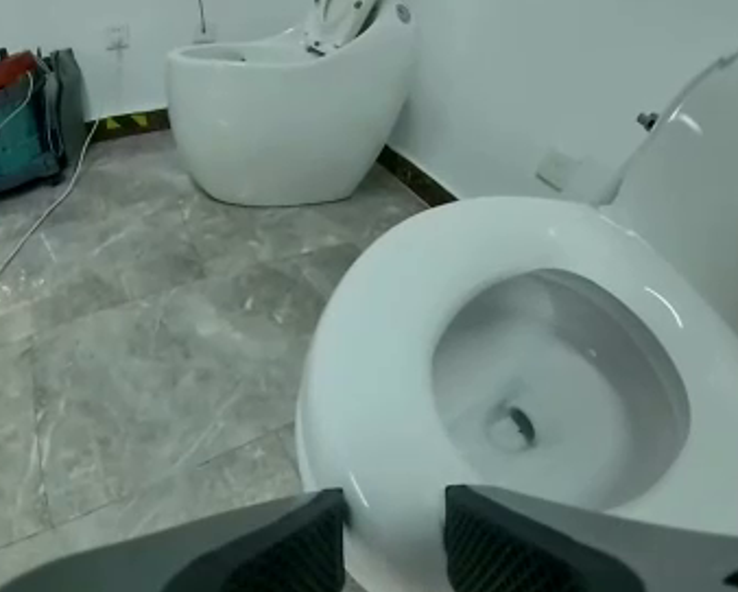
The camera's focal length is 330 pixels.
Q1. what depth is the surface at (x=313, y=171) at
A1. 90.2 cm

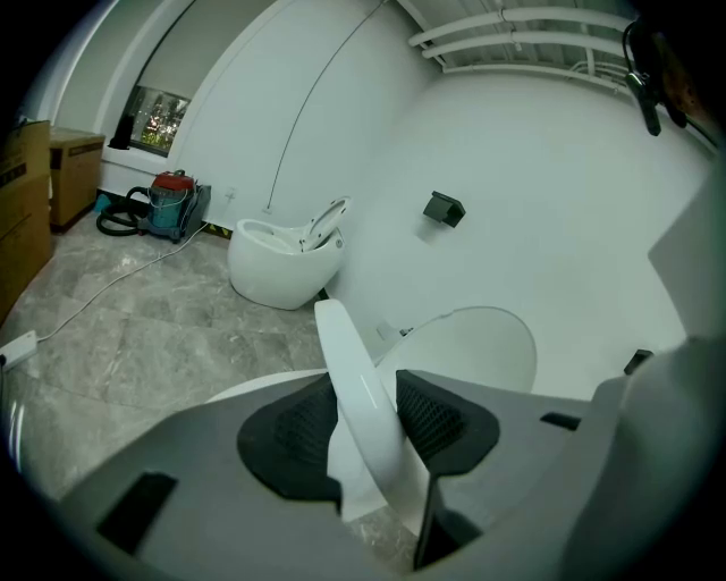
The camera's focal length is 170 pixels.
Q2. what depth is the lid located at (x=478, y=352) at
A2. 38.2 cm

